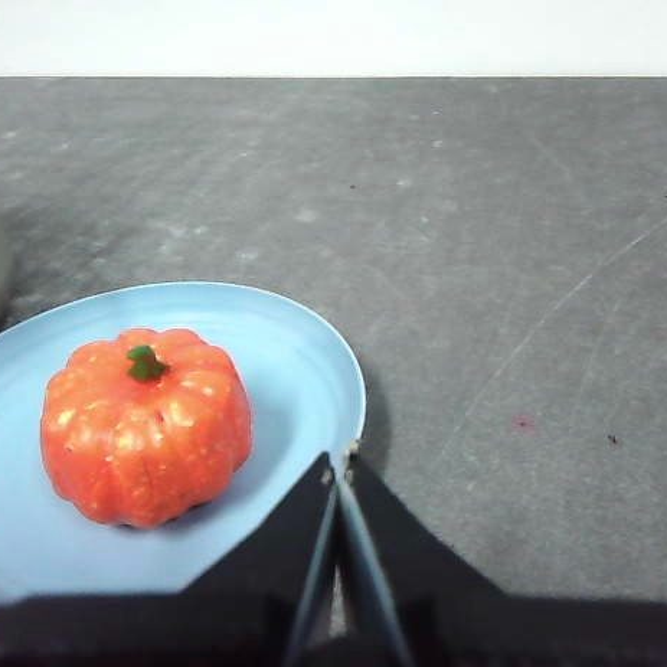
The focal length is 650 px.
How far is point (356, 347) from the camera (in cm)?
34.2
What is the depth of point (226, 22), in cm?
73.0
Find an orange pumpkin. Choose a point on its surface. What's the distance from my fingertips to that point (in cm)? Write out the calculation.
Where the fingertips would meet: at (338, 469), depth ≈ 13.4 cm
Orange pumpkin: at (146, 414), depth ≈ 22.9 cm
Forward = object depth − fingertip depth = 22.9 − 13.4 = 9.5 cm
Right of the fingertips ≈ -6.8 cm
Down from the fingertips ≈ -0.1 cm
Straight-line distance = √(forward² + right² + down²) = √(9.5² + (-6.8)² + (-0.1)²) = 11.7 cm
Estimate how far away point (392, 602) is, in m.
0.076
